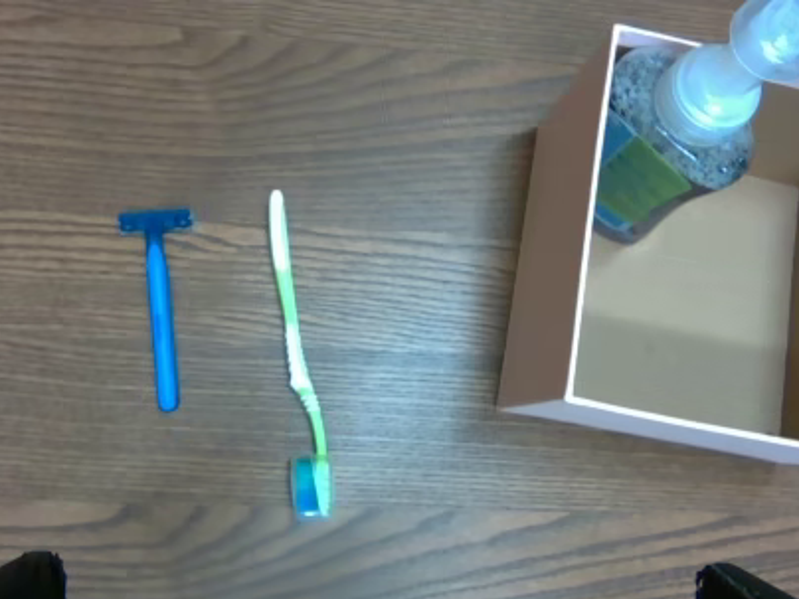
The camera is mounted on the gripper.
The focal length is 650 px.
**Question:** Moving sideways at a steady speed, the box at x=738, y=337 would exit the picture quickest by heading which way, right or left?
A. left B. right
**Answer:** B

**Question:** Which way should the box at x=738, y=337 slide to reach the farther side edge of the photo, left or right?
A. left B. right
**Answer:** A

